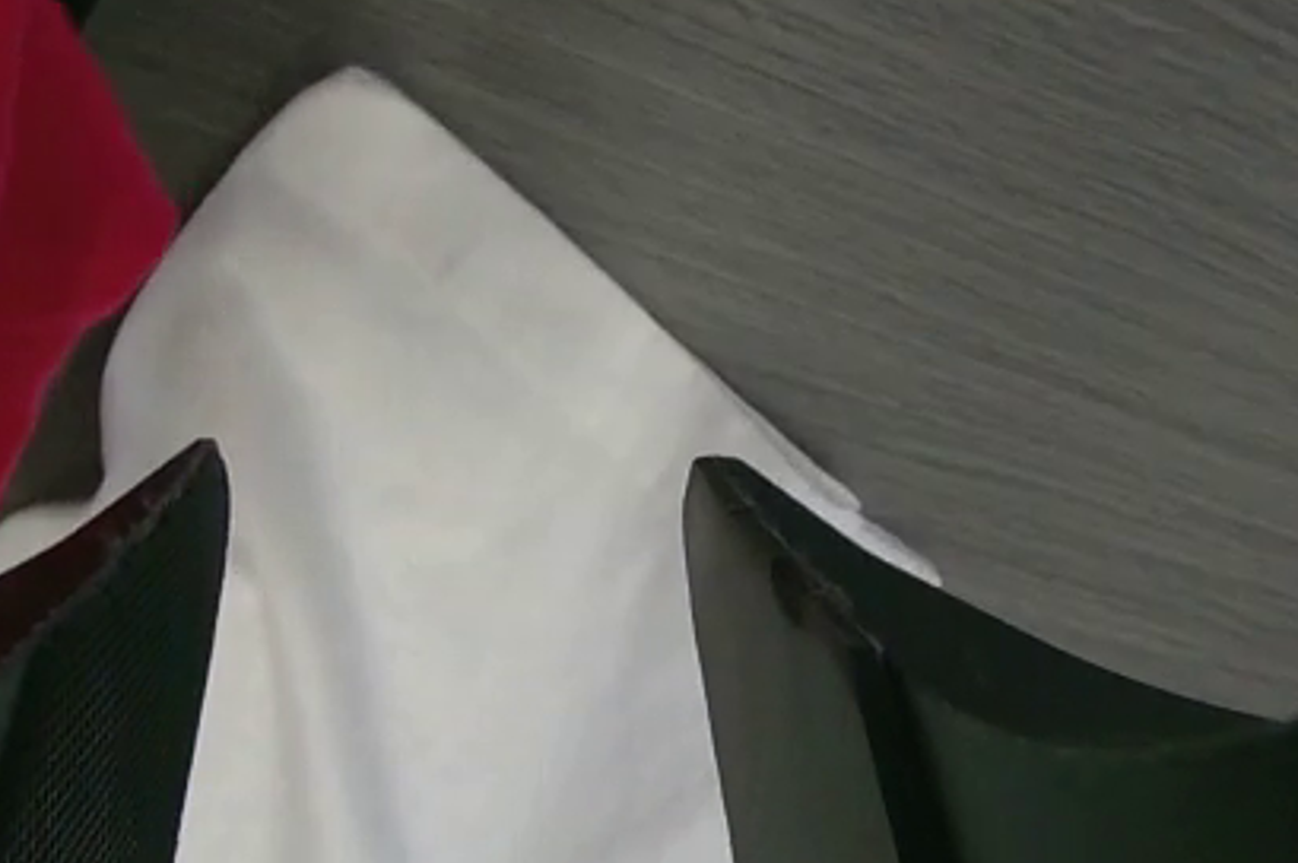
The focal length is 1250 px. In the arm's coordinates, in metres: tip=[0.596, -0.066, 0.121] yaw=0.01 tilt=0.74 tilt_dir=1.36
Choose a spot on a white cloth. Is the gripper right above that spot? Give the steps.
White cloth: pixel (452, 861)
Where the gripper would land: (377, 335)
Gap right in the picture ≈ 0.015 m
Gap up in the picture ≈ -0.115 m
Picture right, in the arm's axes = (cos(yaw), sin(yaw)) = (cos(0.01), sin(0.01)) = (1.000, 0.010)
Picture up, in the arm's axes = (-sin(yaw), cos(yaw)) = (-0.010, 1.000)
Move = gap right × picture right + gap up × picture up = 0.015 × (1.000, 0.010) + (-0.115) × (-0.010, 1.000) = (0.016, -0.115) m
Target = tip + move = (0.596, -0.066) + (0.016, -0.115) = (0.612, -0.181) m
Distance to move = √(0.016² + (-0.115)²) = 0.116 m
Lined up (within 0.02 m)? 0.116 ≥ 0.02, so no
